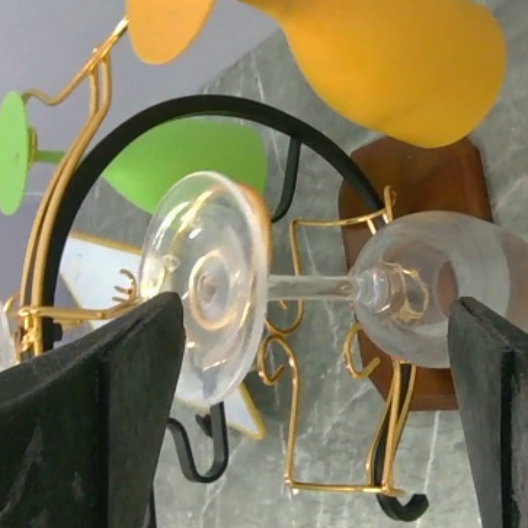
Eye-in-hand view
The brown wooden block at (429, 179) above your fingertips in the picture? Yes.
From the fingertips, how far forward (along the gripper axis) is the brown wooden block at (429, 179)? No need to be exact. The brown wooden block at (429, 179): 9 inches.
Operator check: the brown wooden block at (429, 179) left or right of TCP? Right, as far as I can tell.
